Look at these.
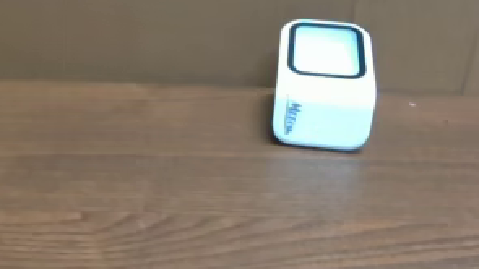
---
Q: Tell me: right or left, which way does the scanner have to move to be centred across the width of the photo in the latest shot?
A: left
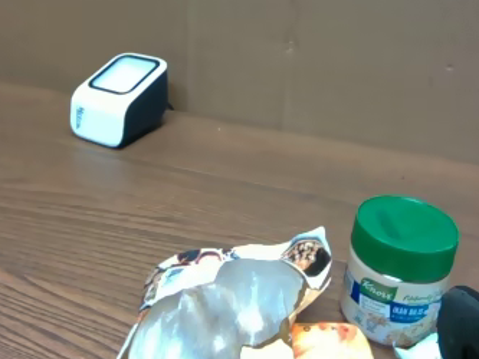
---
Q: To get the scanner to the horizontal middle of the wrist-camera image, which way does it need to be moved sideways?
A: right
